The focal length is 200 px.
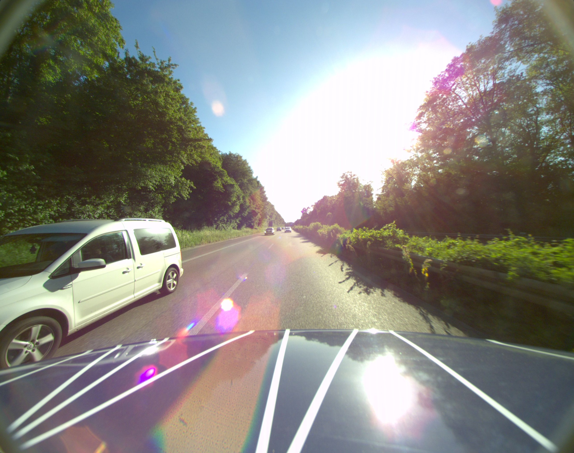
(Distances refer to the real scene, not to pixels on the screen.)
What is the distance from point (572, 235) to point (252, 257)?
21024 mm

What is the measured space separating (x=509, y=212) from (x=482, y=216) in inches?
89.8

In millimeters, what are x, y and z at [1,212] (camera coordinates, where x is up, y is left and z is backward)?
(688, 12053, -8475)

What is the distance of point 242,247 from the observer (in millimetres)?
16763

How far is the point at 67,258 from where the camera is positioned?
3.64 meters

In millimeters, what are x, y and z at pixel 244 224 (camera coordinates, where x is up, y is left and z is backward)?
(1119, 11522, -53342)

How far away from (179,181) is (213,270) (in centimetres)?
1490

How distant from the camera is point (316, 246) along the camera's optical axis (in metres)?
15.8

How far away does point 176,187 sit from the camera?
18999 millimetres

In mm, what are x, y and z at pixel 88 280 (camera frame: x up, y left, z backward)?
(-746, 2880, -2909)

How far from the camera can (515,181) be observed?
1951 centimetres

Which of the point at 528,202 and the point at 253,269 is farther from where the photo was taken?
the point at 528,202

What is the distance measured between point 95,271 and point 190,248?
578 inches

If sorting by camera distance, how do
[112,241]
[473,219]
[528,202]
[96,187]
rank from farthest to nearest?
1. [473,219]
2. [528,202]
3. [96,187]
4. [112,241]

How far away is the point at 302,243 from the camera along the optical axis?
19.0 metres

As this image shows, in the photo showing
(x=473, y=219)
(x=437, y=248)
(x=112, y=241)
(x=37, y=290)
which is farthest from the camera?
(x=473, y=219)

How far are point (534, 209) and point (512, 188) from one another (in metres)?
3.34

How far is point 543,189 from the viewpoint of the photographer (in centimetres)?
1558

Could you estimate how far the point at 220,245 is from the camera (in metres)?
19.3

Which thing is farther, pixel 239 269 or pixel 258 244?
pixel 258 244

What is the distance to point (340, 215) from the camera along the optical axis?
7712cm

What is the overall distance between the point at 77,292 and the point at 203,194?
28.0 m

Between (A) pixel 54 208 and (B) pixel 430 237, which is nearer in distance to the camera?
(A) pixel 54 208
